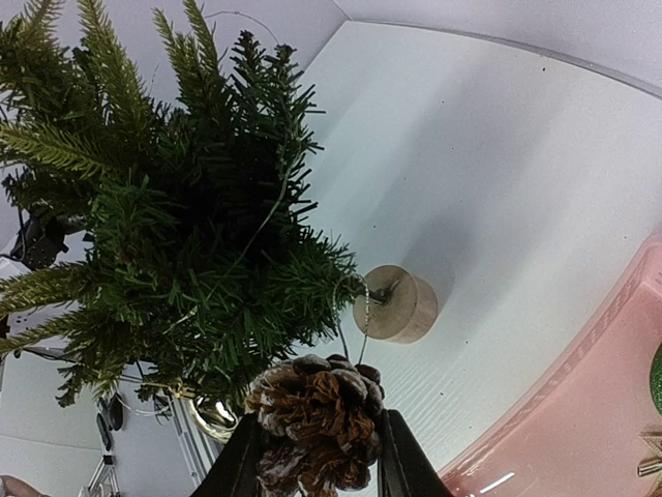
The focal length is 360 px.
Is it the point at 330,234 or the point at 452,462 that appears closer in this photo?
the point at 452,462

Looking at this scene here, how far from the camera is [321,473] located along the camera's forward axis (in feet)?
0.260

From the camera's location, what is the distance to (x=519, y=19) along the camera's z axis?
1.107ft

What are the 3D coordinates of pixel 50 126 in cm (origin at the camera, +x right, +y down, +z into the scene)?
(-11.7, -5.2, 11.5)

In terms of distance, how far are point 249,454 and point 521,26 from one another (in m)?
0.511

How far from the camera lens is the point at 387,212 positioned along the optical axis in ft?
1.417

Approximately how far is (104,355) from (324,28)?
74.4 cm

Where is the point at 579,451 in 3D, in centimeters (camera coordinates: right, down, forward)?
(21.0, 16.6, 20.7)

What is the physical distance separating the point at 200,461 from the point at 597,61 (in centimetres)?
81.2

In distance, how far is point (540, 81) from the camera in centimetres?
33.3

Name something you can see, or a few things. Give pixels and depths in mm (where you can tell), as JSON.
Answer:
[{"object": "frosted brown pinecone", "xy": [319, 425], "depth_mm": 83}, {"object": "gold bauble", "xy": [212, 414]}]

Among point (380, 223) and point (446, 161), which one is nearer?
point (446, 161)

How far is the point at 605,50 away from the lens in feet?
0.874

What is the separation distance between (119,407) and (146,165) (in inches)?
35.61

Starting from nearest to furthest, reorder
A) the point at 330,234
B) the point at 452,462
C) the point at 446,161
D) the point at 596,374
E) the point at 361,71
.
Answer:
the point at 596,374
the point at 452,462
the point at 446,161
the point at 330,234
the point at 361,71

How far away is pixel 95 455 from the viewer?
1.511 metres

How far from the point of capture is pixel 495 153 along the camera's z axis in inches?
13.92

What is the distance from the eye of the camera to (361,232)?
0.449 metres
